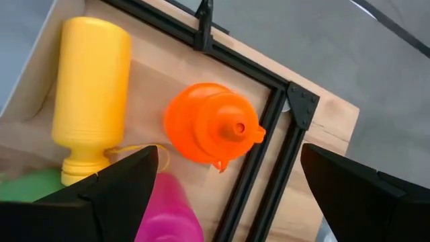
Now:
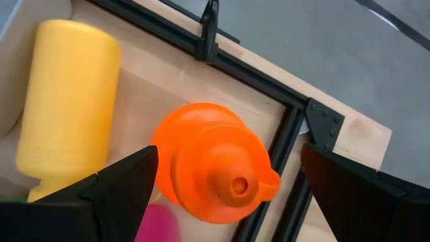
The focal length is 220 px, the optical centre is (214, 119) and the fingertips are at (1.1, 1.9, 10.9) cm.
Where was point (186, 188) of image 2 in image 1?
[202, 136]
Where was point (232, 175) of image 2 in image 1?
[234, 122]
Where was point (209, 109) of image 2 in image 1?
[210, 87]
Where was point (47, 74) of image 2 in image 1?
[74, 64]
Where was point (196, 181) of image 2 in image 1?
[209, 131]
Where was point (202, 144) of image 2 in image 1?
[209, 109]
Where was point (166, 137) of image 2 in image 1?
[179, 109]
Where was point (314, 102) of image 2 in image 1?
[294, 85]
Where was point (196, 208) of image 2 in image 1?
[210, 147]
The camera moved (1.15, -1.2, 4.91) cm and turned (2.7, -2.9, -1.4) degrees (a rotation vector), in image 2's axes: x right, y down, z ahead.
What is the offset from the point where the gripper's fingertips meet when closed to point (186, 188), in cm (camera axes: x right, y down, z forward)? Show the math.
Same point in image 1: (202, 136)
Lens distortion: small
Without the rotation = (202, 136) rotated by (-2.7, 2.9, 1.4) degrees = (213, 146)
Shift in y = 146 - 188 = -42 px
Pixels from centre = 146 - 119 = 27 px
Depth = (focal length · move down - pixels from centre · move ahead) / shift = (220 · (-1.2) - 27 · 4.91) / (-42) = (-264 - 132.57) / (-42) = -396.57 / (-42) = 9.4 cm
Right of the camera = (x - centre x) · depth / focal length = (186 - 214) · 9.4 / 220 = -1.2 cm
Down from the camera = (y - centre y) · depth / focal length = (188 - 119) · 9.4 / 220 = 2.9 cm
Offset = (right, down, depth) - fingertips = (-1.2, 2.9, 9.4) - (1.1, 1.9, 10.9) = (-2.3, 1.0, -1.5) cm
Between the fingers? maybe
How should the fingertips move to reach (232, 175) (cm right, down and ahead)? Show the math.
Same point in image 1: (234, 122)
Lens distortion: small
Without the rotation = (234, 122) rotated by (-2.7, 2.9, 1.4) degrees = (245, 133)
Shift in y = 133 - 175 = -42 px
Pixels from centre = 133 - 119 = 14 px
Depth = (focal length · move down - pixels from centre · move ahead) / shift = (220 · (-1.2) - 14 · 4.91) / (-42) = (-264 - 68.74) / (-42) = -332.74 / (-42) = 7.9 cm
Right of the camera = (x - centre x) · depth / focal length = (232 - 214) · 7.9 / 220 = 0.6 cm
Down from the camera = (y - centre y) · depth / focal length = (175 - 119) · 7.9 / 220 = 2.0 cm
Offset = (right, down, depth) - fingertips = (0.6, 2.0, 7.9) - (1.1, 1.9, 10.9) = (-0.5, 0.1, -3.0) cm
Between the fingers? maybe
